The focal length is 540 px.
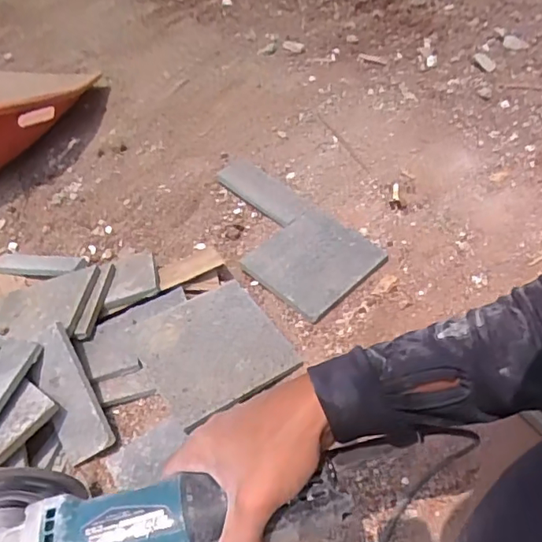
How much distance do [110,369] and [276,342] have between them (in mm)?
199

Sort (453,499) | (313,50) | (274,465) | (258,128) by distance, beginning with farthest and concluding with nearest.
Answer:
1. (313,50)
2. (258,128)
3. (453,499)
4. (274,465)

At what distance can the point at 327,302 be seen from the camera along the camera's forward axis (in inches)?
26.73

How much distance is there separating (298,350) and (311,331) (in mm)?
32

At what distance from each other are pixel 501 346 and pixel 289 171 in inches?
23.96

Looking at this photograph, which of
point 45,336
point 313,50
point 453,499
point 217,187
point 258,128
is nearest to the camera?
point 453,499

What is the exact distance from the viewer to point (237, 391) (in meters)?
0.606

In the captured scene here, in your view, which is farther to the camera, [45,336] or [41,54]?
[41,54]

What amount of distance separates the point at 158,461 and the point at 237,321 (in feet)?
0.621

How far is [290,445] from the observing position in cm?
31.6

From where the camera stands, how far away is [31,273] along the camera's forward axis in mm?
736

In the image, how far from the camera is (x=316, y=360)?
0.649 metres

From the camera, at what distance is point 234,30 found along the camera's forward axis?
115.6cm

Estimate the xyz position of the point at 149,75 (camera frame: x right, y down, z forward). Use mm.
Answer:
(-241, -387, 1068)

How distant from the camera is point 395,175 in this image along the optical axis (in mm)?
848

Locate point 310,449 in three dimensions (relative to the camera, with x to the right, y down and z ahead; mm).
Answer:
(23, 105, 317)

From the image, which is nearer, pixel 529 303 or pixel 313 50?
pixel 529 303

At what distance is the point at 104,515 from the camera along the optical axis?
32.7 centimetres

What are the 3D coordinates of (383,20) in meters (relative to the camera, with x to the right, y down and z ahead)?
(0.251, -0.560, 1.206)

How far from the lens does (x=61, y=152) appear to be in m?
0.952

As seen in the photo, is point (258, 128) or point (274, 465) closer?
point (274, 465)

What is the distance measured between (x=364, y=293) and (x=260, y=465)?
41.5cm

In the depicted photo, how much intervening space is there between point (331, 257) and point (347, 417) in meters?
0.415
